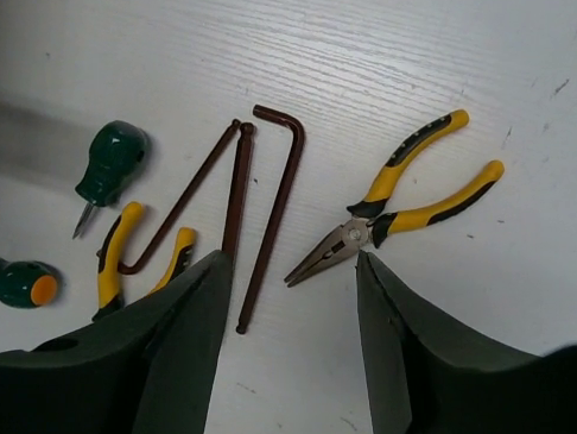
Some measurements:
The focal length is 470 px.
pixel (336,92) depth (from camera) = 31.0 cm.
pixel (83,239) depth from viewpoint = 35.8 cm.
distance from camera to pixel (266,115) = 31.5 cm.
